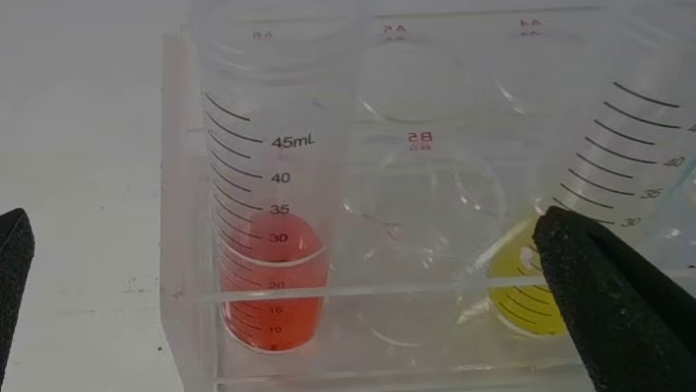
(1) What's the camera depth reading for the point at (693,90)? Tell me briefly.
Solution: From where the picture was taken, the point at (693,90) is about 12.6 cm away.
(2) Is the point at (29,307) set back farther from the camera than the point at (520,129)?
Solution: no
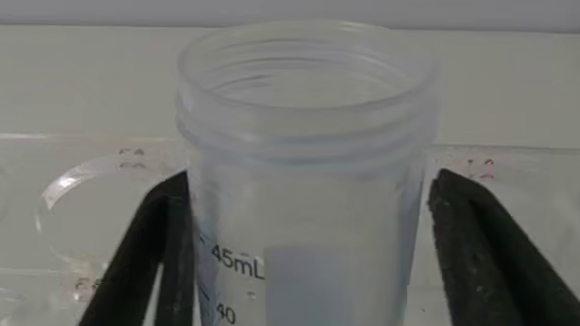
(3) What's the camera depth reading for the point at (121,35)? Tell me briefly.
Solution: From where the picture was taken, the point at (121,35) is about 32.2 cm away.
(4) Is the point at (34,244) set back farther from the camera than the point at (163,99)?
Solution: no
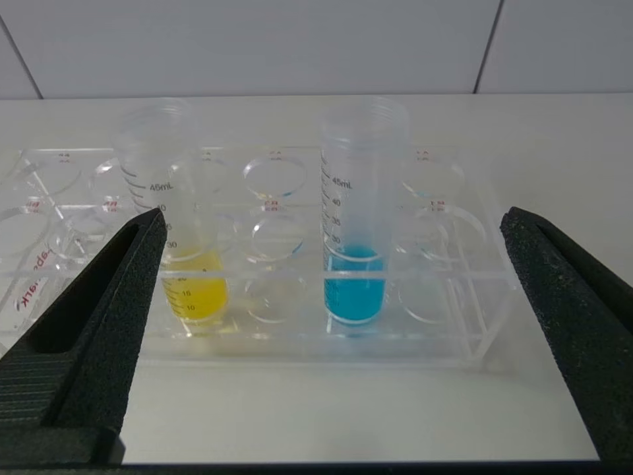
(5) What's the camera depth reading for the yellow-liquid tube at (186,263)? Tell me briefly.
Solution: From where the picture was taken, the yellow-liquid tube at (186,263) is about 18.9 cm away.
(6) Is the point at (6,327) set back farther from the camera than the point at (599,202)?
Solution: no
